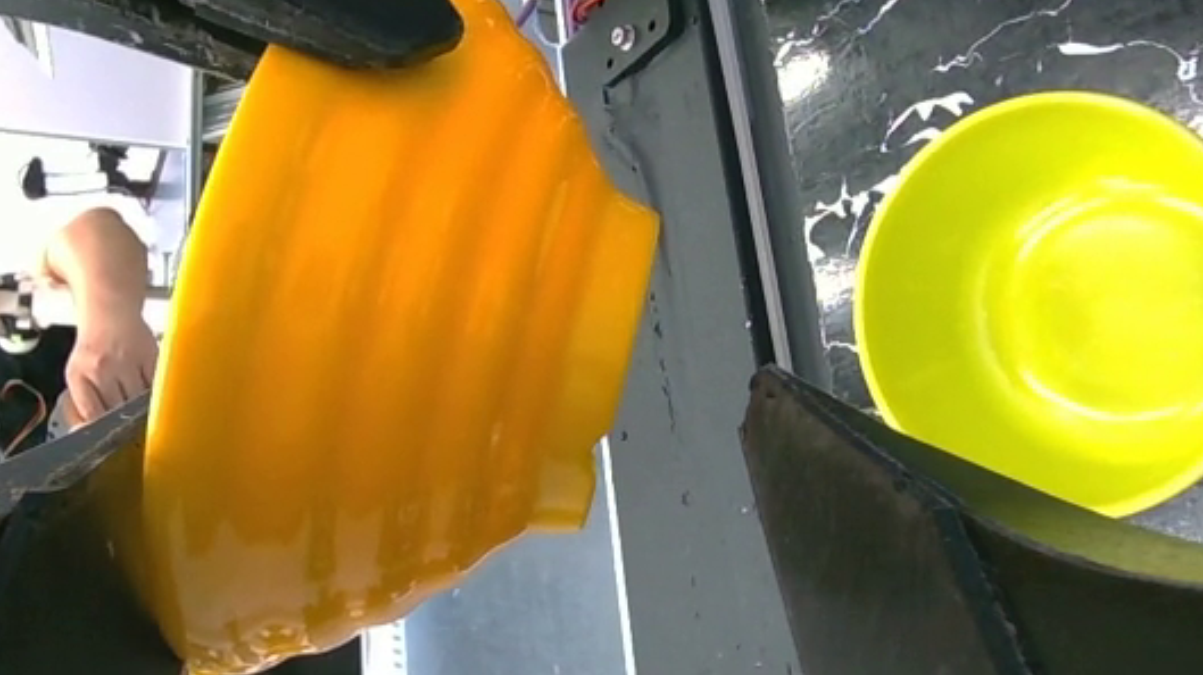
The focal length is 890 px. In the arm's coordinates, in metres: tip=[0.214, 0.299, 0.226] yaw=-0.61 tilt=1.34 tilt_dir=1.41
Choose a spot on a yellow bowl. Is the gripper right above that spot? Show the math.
Yellow bowl: at (412, 282)
Going straight down, the gripper lands at: (1147, 405)
Error right in the picture: about 0.038 m (as if seen from straight overhead; perspective puts the point's pixel left of the landing spot)
Error up in the picture: about 0.009 m
Picture right, in the arm's axes = (cos(yaw), sin(yaw)) = (cos(-0.61), sin(-0.61)) = (0.820, -0.573)
Picture up, in the arm's axes = (-sin(yaw), cos(yaw)) = (0.573, 0.820)
Move = error right * picture right + error up * picture up = 0.038 * (0.820, -0.573) + 0.009 * (0.573, 0.820) = (0.036, -0.014) m
Goal = tip + move = (0.214, 0.299) + (0.036, -0.014) = (0.250, 0.285) m
Length of the move = sqrt(0.036^2 + (-0.014)^2) = 0.039 m
Lined up (within 0.02 m)? 0.039 >= 0.02, so no
